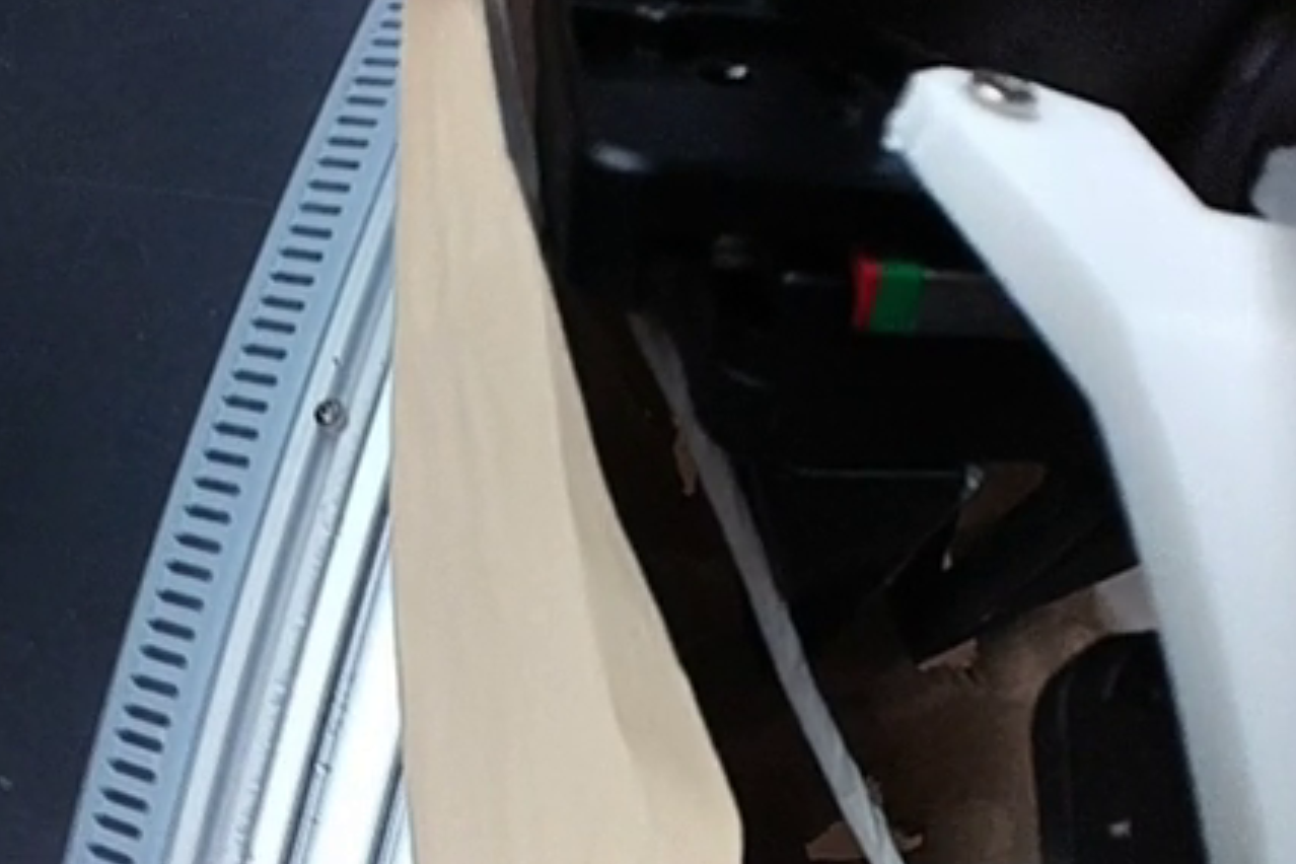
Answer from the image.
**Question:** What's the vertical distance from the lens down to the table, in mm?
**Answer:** 342 millimetres

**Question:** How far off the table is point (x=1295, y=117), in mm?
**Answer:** 286 millimetres

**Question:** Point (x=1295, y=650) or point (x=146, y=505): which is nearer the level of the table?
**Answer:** point (x=146, y=505)

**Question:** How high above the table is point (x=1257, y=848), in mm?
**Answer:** 295 millimetres

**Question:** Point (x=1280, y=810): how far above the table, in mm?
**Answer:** 296 millimetres

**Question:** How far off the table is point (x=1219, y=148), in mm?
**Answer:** 284 millimetres

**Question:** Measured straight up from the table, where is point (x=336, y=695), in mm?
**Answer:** 0 millimetres

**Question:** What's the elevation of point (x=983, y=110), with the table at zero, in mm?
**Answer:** 284 millimetres

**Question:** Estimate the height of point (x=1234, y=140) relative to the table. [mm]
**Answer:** 284 millimetres

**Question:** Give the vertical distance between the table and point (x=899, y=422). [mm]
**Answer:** 259 millimetres

